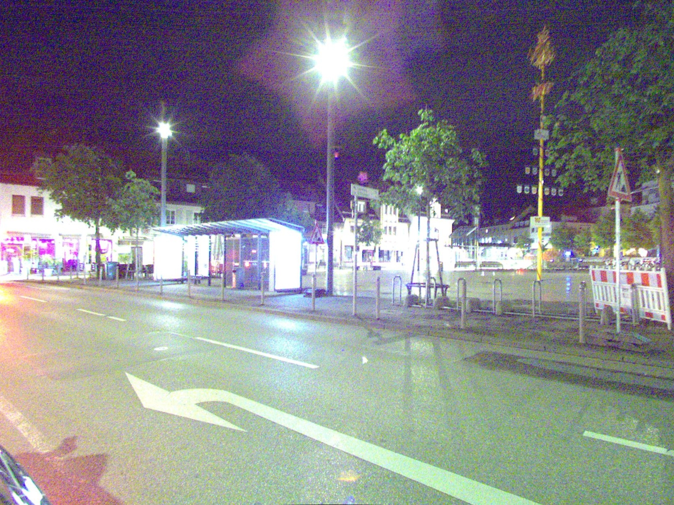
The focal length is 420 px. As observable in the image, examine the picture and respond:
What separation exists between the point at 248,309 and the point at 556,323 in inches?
290

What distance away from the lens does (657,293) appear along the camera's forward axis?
7877 millimetres

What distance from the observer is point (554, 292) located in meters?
15.4

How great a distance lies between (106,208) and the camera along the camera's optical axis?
25360mm

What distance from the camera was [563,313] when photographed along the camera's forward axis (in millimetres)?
9263

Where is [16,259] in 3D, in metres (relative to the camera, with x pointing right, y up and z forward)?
(-26.56, -0.59, 34.73)

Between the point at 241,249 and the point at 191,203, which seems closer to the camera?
the point at 241,249

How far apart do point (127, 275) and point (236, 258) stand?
10028mm

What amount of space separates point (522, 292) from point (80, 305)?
1477 centimetres

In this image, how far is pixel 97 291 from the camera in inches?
724

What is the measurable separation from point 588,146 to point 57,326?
11103mm

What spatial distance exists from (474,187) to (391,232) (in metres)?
47.1

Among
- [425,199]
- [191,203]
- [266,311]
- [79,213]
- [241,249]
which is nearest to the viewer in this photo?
[266,311]

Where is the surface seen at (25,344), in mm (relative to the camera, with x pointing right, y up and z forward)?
(-5239, -1497, 7056)

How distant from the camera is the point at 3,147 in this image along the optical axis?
113 ft

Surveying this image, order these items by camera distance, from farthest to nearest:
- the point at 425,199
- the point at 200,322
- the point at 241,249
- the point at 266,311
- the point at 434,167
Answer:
the point at 241,249 → the point at 425,199 → the point at 434,167 → the point at 266,311 → the point at 200,322

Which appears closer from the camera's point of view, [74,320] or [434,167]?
[74,320]

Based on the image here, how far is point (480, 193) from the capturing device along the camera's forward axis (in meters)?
11.1

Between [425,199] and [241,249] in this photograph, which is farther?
[241,249]

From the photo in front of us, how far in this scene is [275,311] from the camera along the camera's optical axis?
35.3 ft

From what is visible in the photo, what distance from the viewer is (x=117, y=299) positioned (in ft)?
49.6

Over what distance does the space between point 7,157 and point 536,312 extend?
40.7m

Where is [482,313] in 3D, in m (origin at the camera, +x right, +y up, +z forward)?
(3.38, -1.39, 9.77)
